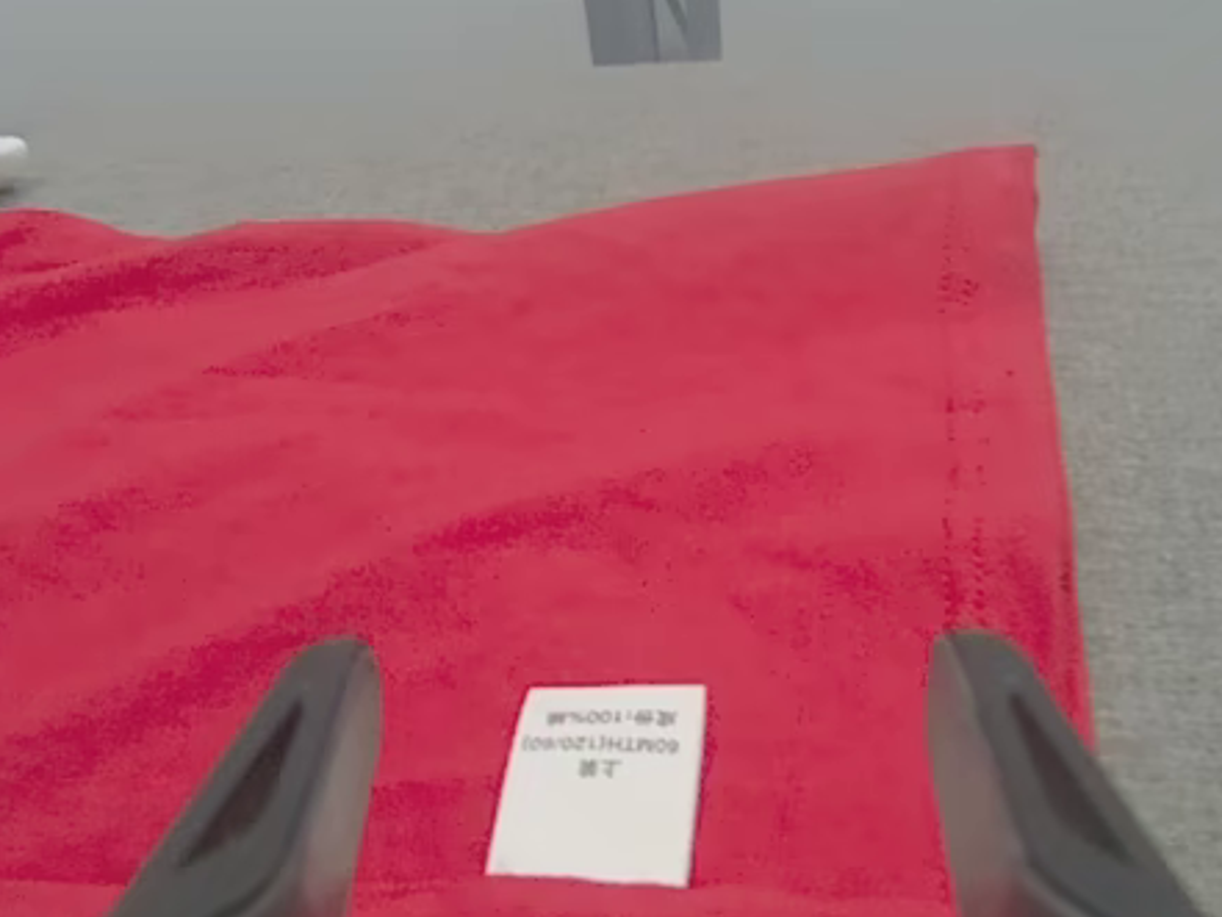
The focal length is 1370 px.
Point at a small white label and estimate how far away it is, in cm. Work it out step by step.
Pixel: (602, 746)
Opposite edges: (505, 773), (696, 787)
Apparent size = √((696 - 505)² + (787 - 773)²) = 192 px
Actual size ≈ 2.6 cm
Distance from the camera = focal length · actual size / apparent size = 1370 · 2.6 / 192 = 18.6 cm
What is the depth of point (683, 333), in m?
0.264
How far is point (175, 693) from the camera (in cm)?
20.6
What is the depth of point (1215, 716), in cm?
18.8
